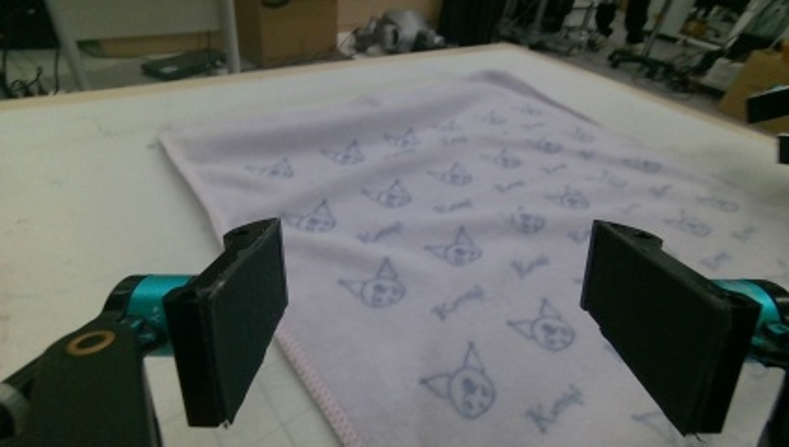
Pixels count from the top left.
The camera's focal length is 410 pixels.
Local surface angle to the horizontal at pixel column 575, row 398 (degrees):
0°
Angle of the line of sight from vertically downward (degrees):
52°
